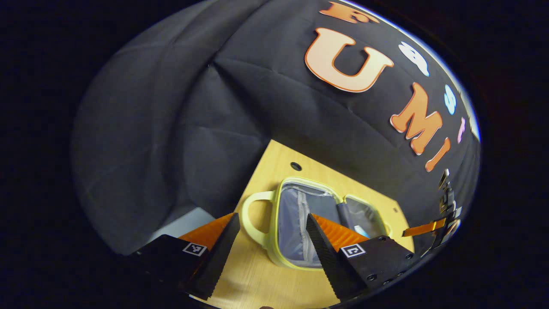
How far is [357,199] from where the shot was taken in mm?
408

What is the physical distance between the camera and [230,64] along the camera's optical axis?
398 mm

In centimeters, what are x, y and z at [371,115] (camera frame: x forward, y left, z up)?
(43.4, -39.9, 19.4)

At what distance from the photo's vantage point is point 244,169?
0.71 metres

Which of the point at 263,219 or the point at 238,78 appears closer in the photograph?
the point at 263,219

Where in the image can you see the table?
(257, 279)

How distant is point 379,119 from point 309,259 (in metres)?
0.60

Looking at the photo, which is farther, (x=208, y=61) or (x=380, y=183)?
(x=380, y=183)

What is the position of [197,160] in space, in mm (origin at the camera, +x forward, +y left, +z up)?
(592, 366, -20)

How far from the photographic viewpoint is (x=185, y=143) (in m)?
0.52

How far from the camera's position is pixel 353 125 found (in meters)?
0.49

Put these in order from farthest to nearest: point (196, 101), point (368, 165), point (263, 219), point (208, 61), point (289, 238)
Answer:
point (368, 165) > point (196, 101) > point (208, 61) > point (263, 219) > point (289, 238)

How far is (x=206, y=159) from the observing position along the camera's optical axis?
0.60 m

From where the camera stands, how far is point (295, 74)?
1.358 feet

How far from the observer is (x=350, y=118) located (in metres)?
0.47

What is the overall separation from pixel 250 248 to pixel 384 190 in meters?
0.91

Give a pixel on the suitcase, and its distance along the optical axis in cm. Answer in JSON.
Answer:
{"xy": [274, 206], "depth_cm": 27.9}

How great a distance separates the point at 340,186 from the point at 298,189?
0.33m

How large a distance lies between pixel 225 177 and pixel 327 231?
67.9cm
